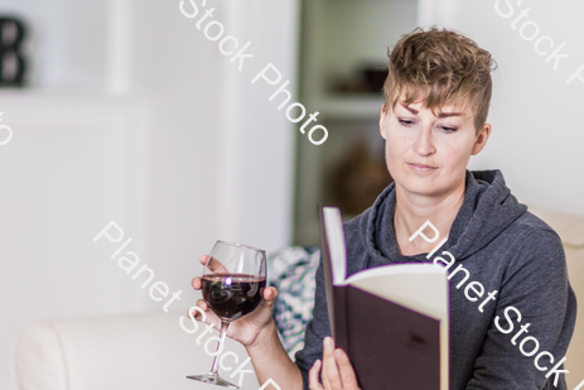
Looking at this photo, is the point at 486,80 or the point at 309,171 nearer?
the point at 486,80

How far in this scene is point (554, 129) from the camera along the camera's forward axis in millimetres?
2957

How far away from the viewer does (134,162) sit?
3910 millimetres

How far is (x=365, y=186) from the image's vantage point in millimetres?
4575

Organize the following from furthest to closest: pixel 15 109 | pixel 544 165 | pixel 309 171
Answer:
pixel 309 171, pixel 15 109, pixel 544 165

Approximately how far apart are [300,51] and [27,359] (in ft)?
6.81

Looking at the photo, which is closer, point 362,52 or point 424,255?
point 424,255

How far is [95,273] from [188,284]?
0.94 ft

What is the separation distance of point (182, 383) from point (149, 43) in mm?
1674

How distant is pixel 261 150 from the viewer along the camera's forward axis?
3.89 m

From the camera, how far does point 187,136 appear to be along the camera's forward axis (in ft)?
12.8

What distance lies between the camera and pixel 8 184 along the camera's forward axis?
374 cm

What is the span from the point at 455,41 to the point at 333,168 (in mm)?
2850

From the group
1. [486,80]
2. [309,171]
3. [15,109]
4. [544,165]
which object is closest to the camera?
[486,80]

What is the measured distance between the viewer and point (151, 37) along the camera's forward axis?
154 inches

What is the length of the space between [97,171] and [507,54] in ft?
4.57

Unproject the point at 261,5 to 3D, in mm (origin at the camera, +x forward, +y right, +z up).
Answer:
(3865, -90, 569)

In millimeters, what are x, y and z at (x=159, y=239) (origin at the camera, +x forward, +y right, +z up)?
(3975, -411, -138)

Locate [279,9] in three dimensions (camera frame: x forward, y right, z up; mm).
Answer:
(3898, -38, 563)

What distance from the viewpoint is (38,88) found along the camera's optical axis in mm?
4029

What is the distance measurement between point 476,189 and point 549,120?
1248 millimetres

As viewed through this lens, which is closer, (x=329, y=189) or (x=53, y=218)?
(x=53, y=218)

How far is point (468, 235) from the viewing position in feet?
5.65
